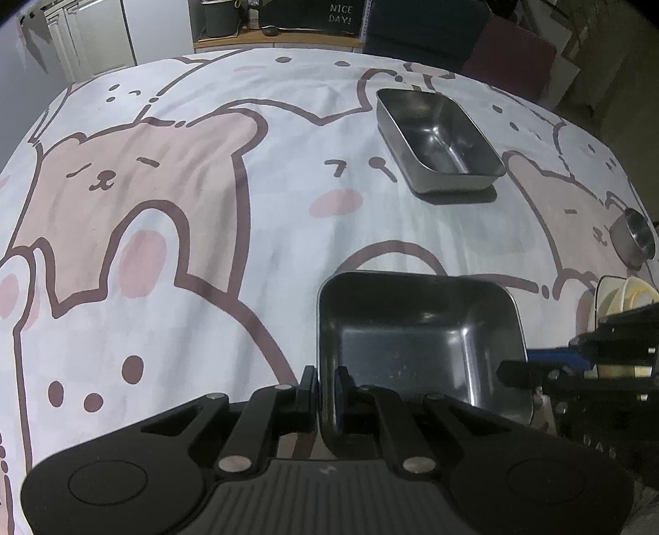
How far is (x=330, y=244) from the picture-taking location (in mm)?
252

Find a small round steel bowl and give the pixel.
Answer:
[633, 236]

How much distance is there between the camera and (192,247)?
23.7 centimetres

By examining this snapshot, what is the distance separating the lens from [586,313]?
25.7cm

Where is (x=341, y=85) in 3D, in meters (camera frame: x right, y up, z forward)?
(0.016, 0.249, 0.375)

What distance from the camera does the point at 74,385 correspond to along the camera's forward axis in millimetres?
170

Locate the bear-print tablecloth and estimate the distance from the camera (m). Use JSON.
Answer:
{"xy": [169, 229], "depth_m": 0.243}

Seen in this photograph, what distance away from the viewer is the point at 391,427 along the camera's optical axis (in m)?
0.073

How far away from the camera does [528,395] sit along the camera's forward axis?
154mm

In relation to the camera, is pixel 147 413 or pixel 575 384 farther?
pixel 147 413

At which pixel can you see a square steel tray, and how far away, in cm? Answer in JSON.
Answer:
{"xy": [416, 338], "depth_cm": 20.9}

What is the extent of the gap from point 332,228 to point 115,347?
0.657 ft

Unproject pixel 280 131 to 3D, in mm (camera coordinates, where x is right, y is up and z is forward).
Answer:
(-52, 149, 315)

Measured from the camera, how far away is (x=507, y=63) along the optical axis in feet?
4.558

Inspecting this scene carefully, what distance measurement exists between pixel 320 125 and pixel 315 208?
12.4 cm

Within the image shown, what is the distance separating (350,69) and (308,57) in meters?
0.074

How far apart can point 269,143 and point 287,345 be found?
207 mm

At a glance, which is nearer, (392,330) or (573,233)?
(392,330)

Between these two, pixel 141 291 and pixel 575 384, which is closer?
pixel 575 384

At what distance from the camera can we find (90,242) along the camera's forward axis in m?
0.228
